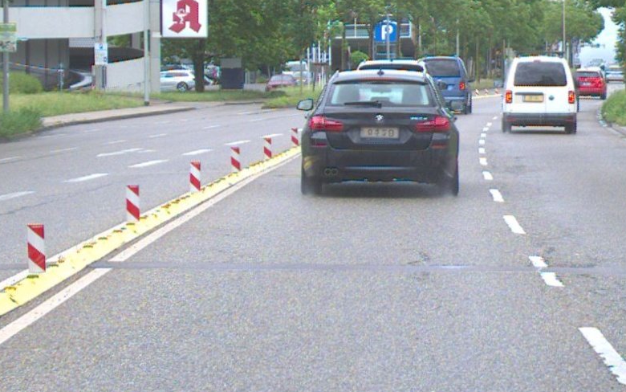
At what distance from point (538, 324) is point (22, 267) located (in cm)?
554

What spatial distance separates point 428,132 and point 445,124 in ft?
1.27

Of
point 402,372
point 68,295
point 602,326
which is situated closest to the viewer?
point 402,372

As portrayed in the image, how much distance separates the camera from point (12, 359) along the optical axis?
546 inches

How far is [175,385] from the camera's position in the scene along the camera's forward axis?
12885 mm

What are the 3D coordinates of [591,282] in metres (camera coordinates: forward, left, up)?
(19.14, -1.94, -0.60)

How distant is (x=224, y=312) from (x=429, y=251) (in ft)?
17.6

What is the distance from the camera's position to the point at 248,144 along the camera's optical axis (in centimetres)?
3661

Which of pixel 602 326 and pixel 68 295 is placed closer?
pixel 602 326

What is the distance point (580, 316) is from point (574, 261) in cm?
466

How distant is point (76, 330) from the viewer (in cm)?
1556

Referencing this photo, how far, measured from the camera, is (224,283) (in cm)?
1876

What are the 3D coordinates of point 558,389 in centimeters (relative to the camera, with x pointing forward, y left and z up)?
(1303, -116, -91)

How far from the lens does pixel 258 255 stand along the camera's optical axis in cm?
2131

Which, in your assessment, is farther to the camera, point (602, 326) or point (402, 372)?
point (602, 326)

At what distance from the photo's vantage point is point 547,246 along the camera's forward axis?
22.5 meters

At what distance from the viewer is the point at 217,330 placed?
15538 mm

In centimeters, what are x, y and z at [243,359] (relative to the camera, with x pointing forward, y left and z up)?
(1418, 36, -83)

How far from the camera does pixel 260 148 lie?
3670 centimetres

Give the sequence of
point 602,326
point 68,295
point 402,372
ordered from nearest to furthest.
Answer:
point 402,372, point 602,326, point 68,295

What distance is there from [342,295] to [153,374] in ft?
15.2

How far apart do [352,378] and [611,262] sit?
27.1 feet
